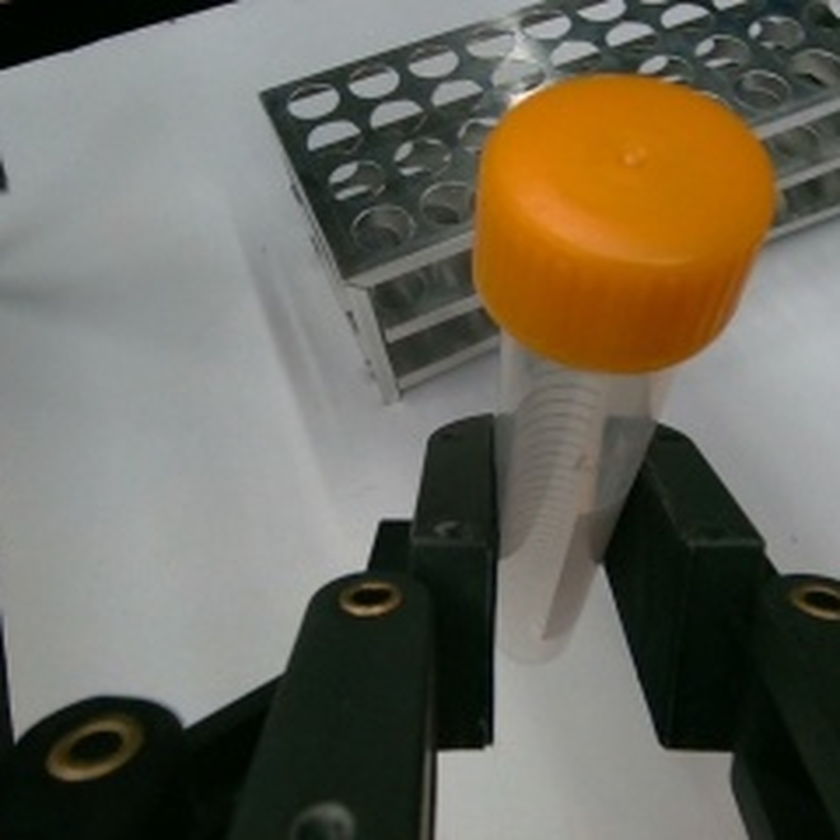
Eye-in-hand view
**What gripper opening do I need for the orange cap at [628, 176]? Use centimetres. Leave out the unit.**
1.9

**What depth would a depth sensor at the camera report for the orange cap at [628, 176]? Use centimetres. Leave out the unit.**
4.8

